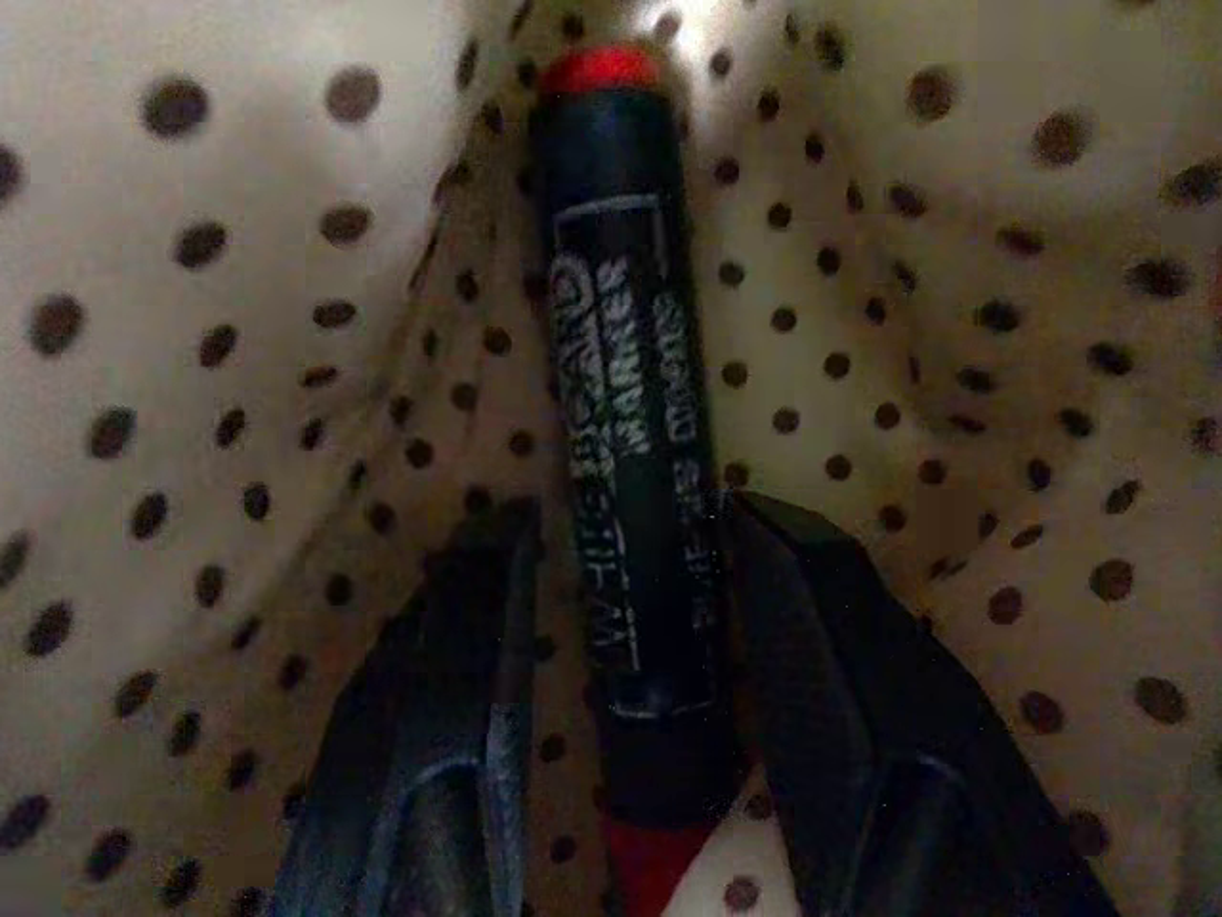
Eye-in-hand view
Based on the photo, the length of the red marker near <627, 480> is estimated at 10.0 cm.
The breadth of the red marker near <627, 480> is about 1.8 cm.
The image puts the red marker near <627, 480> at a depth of 9.8 cm.
